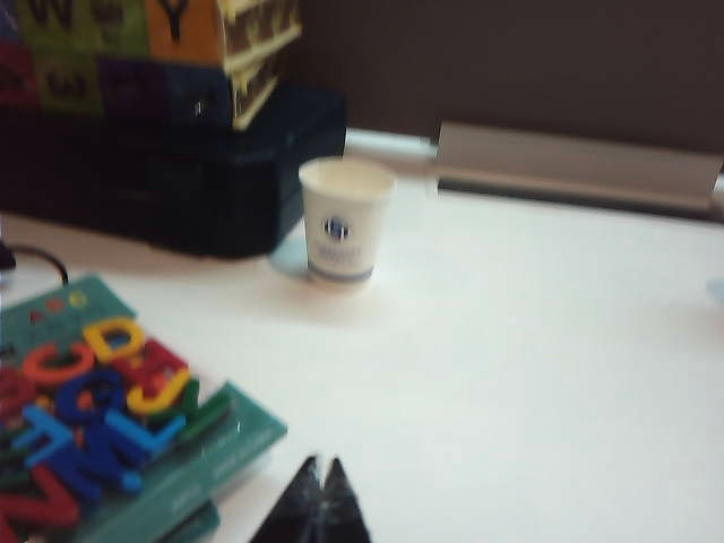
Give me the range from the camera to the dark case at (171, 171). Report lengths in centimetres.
39.6 centimeters
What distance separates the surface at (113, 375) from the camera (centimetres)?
25.5 centimeters
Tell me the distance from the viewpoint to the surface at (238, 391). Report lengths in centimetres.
27.0 centimeters
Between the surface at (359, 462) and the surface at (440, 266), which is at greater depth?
the surface at (440, 266)
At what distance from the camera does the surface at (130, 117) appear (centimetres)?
42.5 centimeters
